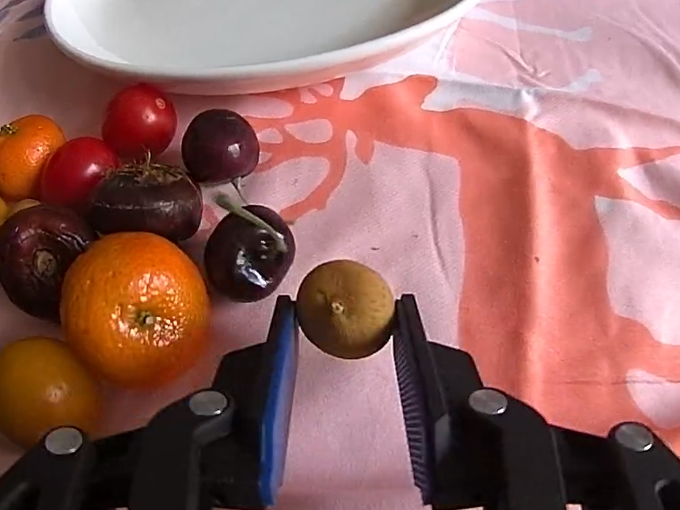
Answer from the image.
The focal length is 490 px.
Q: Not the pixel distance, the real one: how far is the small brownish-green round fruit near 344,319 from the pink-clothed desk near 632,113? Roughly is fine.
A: 17 cm
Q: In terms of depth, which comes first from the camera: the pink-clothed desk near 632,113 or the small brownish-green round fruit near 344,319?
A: the small brownish-green round fruit
